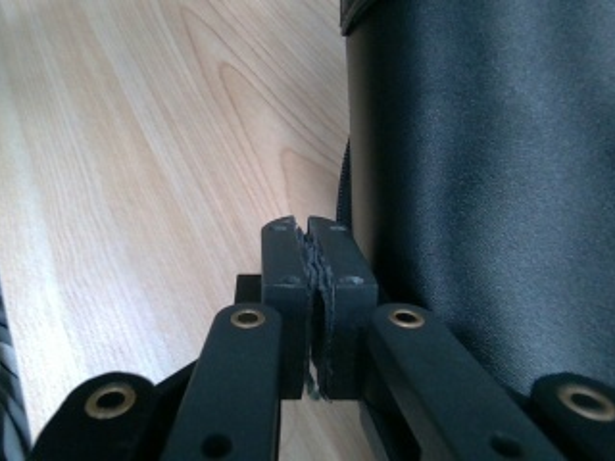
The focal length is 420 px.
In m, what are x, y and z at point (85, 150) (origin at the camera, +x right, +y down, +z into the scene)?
(-0.101, -0.037, 0.181)

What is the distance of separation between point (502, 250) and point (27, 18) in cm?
28.2

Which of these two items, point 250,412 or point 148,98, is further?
point 148,98

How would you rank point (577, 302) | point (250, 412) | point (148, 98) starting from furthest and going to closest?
1. point (148, 98)
2. point (577, 302)
3. point (250, 412)

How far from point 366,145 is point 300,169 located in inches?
2.76

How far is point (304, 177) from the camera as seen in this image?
159 mm

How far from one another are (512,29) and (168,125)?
0.141 meters

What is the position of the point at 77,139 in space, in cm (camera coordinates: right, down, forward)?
(-10.7, -4.3, 18.5)

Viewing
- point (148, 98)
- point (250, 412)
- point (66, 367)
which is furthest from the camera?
point (148, 98)

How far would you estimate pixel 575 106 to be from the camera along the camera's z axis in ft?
0.286

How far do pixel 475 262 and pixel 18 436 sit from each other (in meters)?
0.188

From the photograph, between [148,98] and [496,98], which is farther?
[148,98]

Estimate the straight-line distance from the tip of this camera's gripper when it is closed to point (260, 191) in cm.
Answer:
5.4

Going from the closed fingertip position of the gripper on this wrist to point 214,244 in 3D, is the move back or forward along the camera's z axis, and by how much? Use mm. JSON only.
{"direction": "forward", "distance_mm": 40}

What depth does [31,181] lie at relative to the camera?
179 millimetres

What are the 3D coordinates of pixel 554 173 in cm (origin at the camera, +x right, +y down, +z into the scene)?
(4.3, -1.0, 7.8)

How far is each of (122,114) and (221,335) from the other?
15.8 cm

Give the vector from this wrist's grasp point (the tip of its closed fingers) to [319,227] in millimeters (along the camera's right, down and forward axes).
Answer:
(5, -9, -13)

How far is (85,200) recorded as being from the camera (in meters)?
0.169

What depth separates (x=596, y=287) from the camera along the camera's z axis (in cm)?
7.5

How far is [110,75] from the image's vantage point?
19.8cm

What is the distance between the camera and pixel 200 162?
0.554ft

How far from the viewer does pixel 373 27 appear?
0.089m

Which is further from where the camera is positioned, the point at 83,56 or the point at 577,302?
the point at 83,56

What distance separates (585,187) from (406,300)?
36 millimetres

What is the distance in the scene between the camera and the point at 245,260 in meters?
0.148

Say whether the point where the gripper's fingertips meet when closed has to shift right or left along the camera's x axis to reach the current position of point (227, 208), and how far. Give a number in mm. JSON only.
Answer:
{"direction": "left", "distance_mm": 29}
